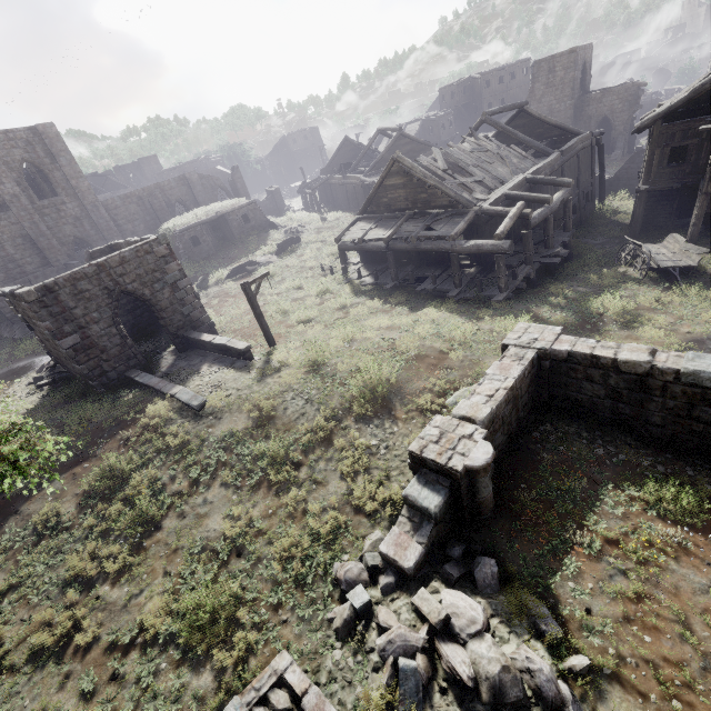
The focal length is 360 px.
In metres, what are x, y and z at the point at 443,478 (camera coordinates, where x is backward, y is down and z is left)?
(-7.50, 2.59, -1.86)

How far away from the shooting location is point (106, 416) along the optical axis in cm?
1278

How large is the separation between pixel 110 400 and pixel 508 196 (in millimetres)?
20949

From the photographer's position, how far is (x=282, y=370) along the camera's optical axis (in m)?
14.0

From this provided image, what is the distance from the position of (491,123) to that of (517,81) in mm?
40781

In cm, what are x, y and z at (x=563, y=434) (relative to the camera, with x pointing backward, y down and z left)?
(-968, 216, -567)

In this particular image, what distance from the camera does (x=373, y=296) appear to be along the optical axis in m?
21.0

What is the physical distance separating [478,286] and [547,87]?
3785cm

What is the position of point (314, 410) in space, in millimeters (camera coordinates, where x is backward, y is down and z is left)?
(-12031, 1861, 1372)

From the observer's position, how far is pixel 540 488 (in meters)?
8.53

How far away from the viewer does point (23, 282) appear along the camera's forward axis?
1105 inches

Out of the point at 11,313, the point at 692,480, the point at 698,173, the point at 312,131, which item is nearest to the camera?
the point at 692,480

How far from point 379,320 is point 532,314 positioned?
6.69m

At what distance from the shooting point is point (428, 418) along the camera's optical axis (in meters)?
11.3

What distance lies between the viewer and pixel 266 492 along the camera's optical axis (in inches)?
386

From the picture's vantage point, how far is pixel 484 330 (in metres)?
14.6

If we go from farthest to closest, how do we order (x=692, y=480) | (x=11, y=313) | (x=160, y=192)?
(x=160, y=192) → (x=11, y=313) → (x=692, y=480)

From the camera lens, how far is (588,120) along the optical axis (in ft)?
130

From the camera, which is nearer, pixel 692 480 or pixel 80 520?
pixel 692 480

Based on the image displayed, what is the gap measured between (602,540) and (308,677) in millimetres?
6276

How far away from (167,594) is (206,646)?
166 centimetres

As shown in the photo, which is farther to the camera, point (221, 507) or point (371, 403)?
point (371, 403)

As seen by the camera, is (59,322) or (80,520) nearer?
(80,520)
